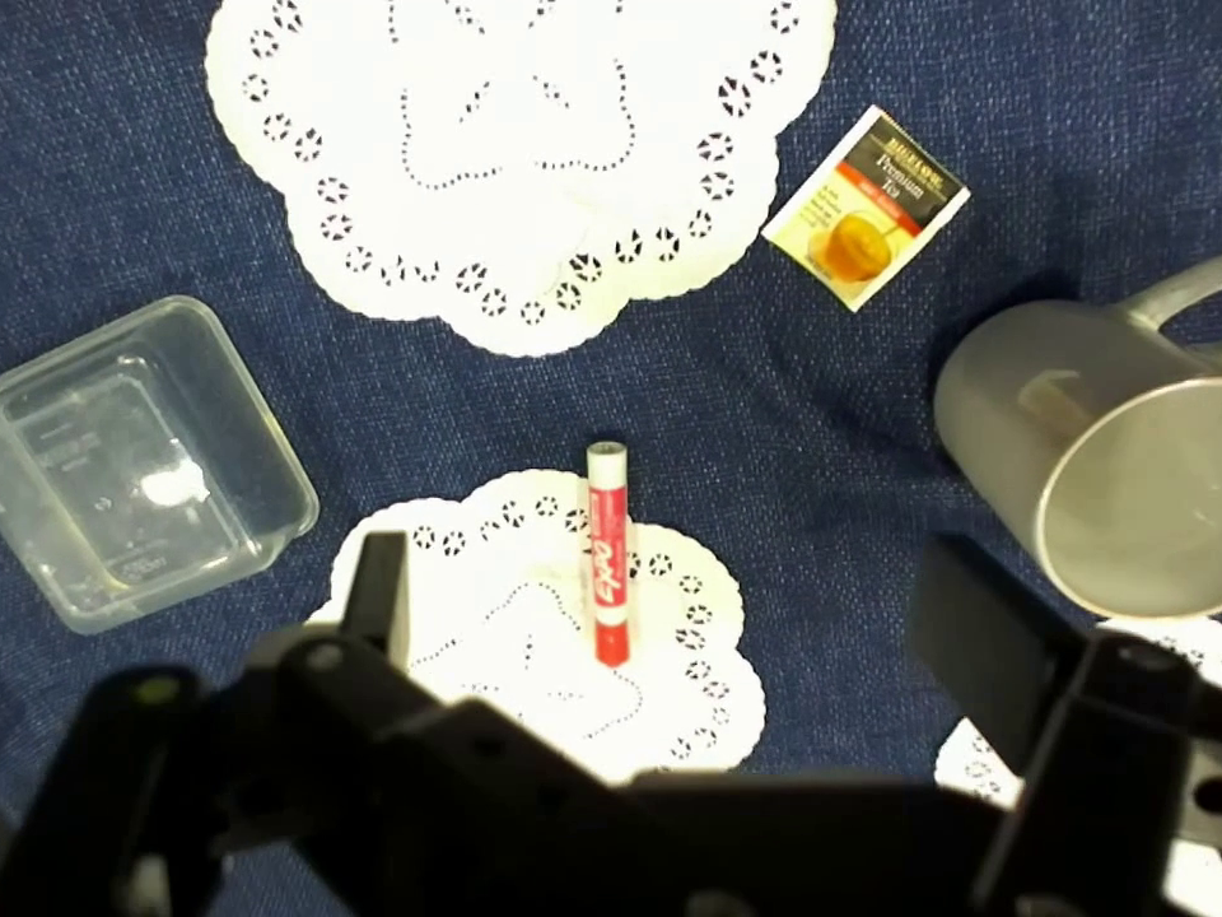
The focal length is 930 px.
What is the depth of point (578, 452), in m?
0.448
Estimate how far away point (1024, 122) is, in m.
0.375
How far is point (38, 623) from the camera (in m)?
0.517
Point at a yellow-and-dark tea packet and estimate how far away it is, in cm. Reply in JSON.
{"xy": [867, 212], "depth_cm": 39.1}
